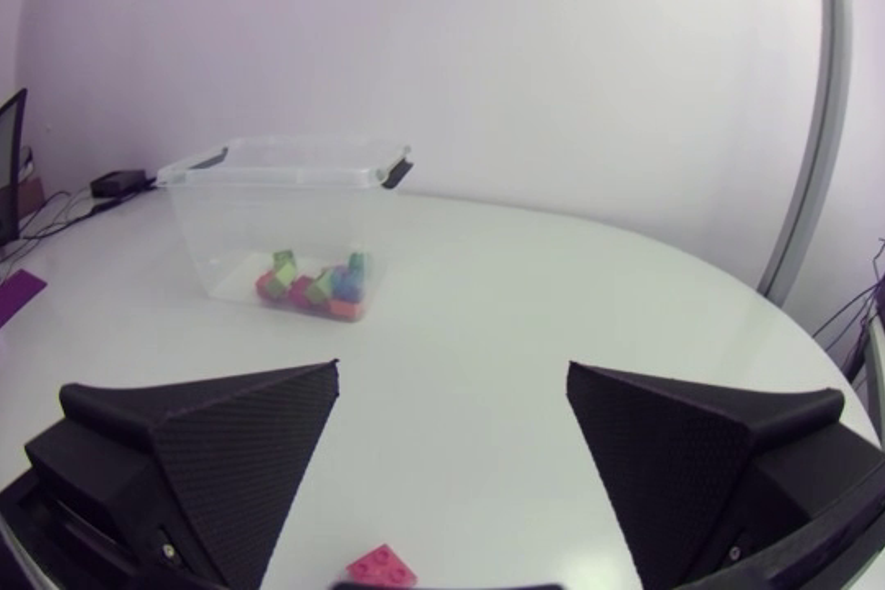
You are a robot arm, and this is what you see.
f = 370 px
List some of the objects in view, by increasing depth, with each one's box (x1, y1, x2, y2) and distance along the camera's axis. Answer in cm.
colorful toy block: [347, 544, 416, 588]; 17.4 cm
clear plastic bin: [157, 138, 410, 321]; 34.2 cm
colorful toy block: [305, 269, 333, 305]; 39.0 cm
colorful toy block: [288, 275, 313, 308]; 39.3 cm
colorful toy block: [329, 298, 361, 320]; 40.3 cm

